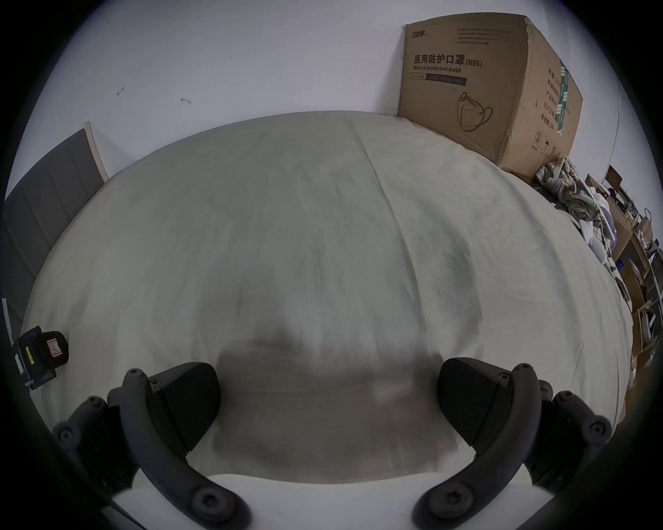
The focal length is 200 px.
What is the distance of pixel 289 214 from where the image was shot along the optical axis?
15.2 centimetres

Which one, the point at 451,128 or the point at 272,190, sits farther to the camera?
the point at 451,128

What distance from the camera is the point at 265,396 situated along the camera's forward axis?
0.072 m

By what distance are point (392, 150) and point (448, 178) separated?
0.104 metres

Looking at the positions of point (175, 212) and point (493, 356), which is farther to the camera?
point (175, 212)

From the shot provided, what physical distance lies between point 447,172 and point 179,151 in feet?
2.068

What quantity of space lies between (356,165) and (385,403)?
0.236 meters

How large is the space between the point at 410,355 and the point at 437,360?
0.051 feet

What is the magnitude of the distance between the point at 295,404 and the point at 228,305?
6.5 centimetres

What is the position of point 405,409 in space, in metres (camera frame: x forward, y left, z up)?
(0.068, -0.033, -0.064)

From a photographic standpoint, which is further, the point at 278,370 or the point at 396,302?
the point at 396,302

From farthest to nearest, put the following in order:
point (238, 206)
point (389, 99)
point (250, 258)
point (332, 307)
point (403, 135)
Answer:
point (389, 99)
point (403, 135)
point (238, 206)
point (250, 258)
point (332, 307)

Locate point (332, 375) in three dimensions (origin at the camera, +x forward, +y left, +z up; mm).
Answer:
(80, 0, -49)

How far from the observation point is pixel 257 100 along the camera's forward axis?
0.556 m

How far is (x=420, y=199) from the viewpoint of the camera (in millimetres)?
174

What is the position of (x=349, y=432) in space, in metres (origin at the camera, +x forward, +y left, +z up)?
(0.063, -0.008, -0.070)

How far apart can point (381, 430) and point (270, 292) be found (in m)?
0.090

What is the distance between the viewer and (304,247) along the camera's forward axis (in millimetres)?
129

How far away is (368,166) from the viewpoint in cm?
22.0

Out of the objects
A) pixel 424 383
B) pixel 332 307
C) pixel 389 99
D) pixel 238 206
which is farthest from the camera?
pixel 389 99

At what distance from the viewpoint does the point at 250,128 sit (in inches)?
16.98

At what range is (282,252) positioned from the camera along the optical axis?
12.6cm

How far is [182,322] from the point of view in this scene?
0.299 feet
